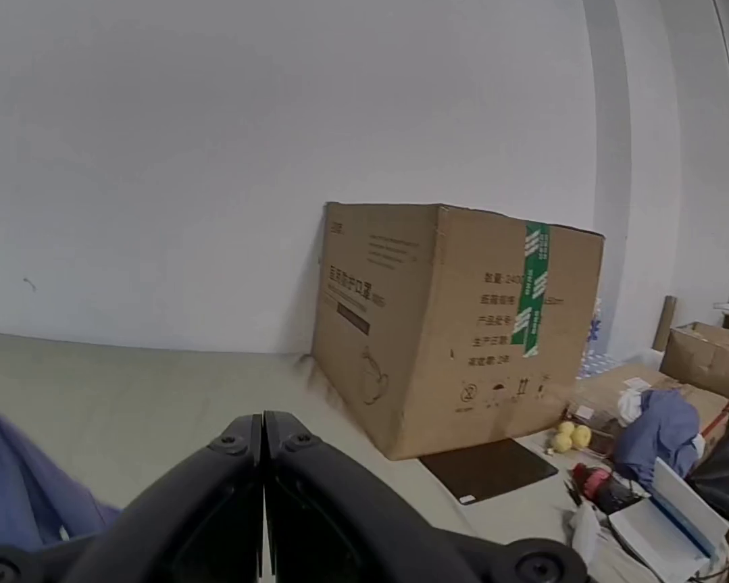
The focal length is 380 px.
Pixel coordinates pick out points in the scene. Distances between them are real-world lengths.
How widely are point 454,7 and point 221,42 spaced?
92.3 cm

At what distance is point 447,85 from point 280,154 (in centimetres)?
68.7

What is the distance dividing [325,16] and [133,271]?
102.0 cm

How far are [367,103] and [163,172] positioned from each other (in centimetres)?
68.1

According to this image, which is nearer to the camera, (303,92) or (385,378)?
(385,378)

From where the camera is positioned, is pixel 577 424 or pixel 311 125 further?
pixel 311 125

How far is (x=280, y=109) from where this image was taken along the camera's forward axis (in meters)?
1.044

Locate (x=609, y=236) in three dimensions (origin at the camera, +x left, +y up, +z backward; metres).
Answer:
(-1.311, 0.245, -1.793)

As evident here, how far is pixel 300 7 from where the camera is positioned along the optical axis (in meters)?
0.992

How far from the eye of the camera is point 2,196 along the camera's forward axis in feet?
2.410

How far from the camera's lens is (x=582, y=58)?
5.188 ft

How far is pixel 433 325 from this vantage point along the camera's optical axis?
67.9cm

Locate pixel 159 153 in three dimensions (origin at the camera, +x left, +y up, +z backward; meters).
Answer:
(0.566, 0.389, -0.923)

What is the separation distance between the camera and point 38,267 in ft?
2.730

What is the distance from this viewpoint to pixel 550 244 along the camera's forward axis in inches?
30.12

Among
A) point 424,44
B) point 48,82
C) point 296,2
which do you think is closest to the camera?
point 48,82

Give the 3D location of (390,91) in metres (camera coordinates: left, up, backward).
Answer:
(-0.112, 0.658, -1.177)

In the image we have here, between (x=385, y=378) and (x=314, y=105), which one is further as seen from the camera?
(x=314, y=105)

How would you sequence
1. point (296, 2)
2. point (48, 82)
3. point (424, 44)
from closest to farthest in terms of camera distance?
point (48, 82), point (296, 2), point (424, 44)

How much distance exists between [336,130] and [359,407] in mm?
812

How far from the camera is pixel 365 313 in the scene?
0.885 metres

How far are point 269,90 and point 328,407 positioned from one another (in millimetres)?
906

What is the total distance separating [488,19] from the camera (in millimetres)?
1291
